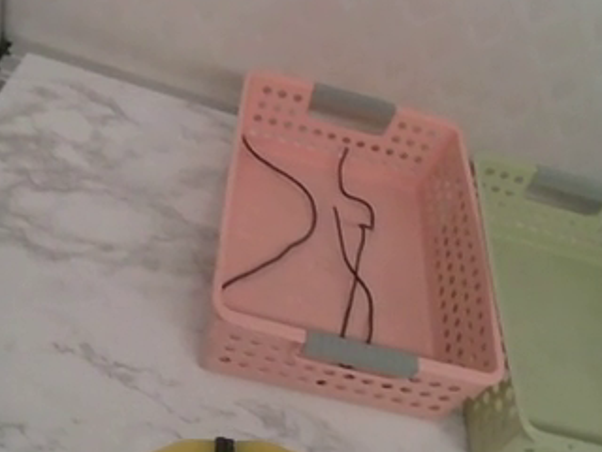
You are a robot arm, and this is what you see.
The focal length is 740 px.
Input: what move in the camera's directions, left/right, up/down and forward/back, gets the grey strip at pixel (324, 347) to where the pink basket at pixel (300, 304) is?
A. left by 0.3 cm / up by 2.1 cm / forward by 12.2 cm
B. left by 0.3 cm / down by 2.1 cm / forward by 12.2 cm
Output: A
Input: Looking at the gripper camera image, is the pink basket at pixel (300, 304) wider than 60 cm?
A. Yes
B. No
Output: B
